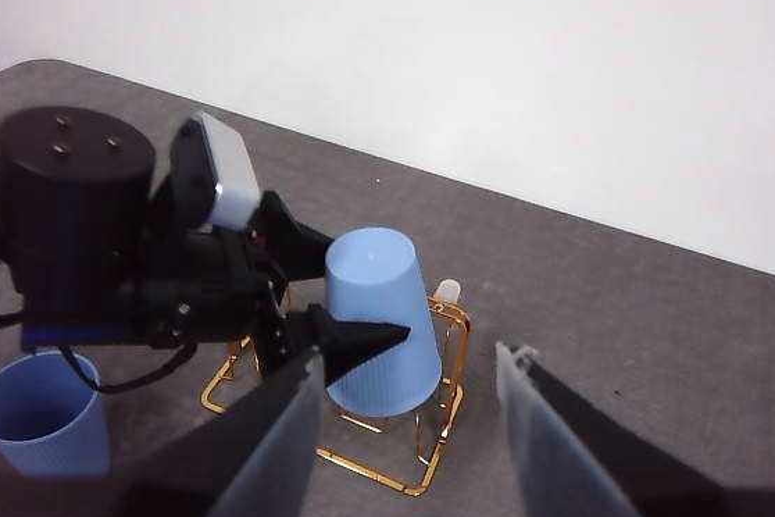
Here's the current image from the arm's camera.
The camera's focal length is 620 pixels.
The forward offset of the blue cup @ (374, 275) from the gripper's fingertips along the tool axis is 22.0cm.
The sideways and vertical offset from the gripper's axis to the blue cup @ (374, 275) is 2.9cm to the left and 7.4cm down.
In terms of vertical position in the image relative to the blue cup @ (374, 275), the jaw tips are further down.
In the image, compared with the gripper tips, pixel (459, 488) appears lower.
